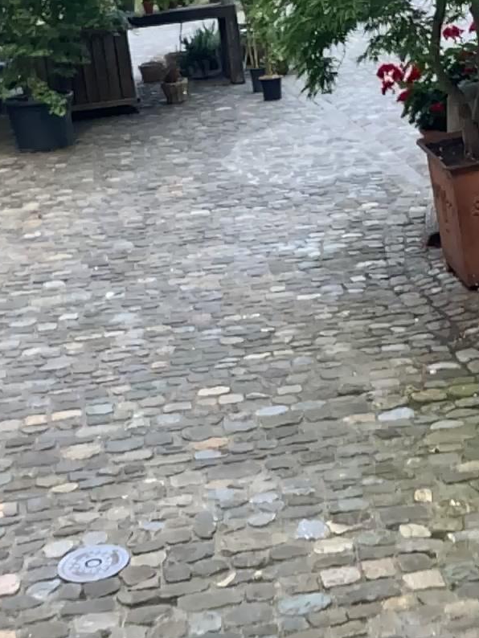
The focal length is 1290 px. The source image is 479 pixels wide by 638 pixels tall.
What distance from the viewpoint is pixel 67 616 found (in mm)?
3209

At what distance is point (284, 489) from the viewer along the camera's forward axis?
3.77 m

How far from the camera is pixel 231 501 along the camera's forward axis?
3.73 metres

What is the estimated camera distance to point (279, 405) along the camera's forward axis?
442 centimetres
